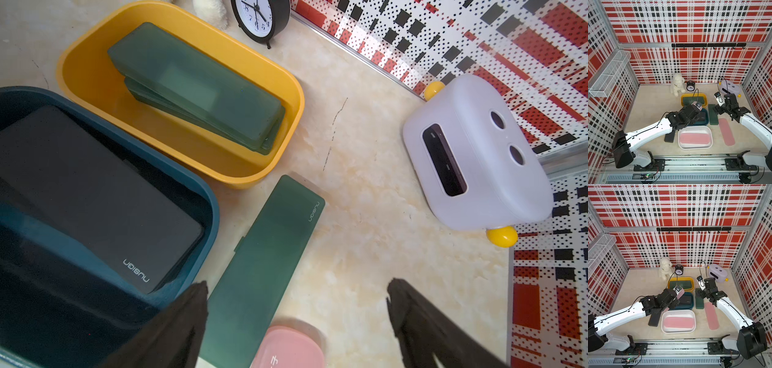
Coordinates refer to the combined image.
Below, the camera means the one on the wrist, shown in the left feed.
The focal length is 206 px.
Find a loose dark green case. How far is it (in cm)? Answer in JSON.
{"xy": [263, 264], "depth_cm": 23.8}
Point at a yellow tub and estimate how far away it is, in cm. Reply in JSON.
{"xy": [82, 80], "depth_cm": 23.1}
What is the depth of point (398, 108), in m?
0.402
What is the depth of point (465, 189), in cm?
27.9
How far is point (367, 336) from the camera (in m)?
0.259
